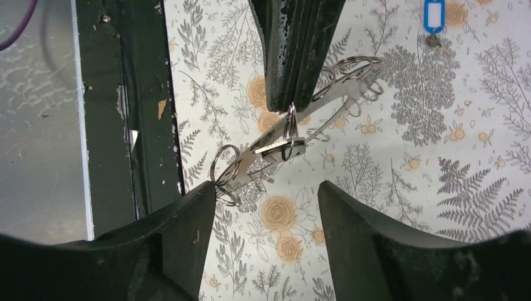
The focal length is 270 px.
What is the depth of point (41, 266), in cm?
4.1
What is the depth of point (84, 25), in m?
0.36
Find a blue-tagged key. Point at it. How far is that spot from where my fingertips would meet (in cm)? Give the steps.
Where the fingertips would meet: at (266, 187), depth ~ 14.9 cm
Blue-tagged key: at (436, 28), depth ~ 31.1 cm
Forward = object depth - fingertip depth = 31.1 - 14.9 = 16.2 cm
Right of the fingertips ~ 19.6 cm
Down from the fingertips ~ -16.3 cm
Distance = sqrt(forward**2 + right**2 + down**2) = sqrt(16.2**2 + 19.6**2 + (-16.3)**2) = 30.2 cm
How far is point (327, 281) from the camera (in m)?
0.30
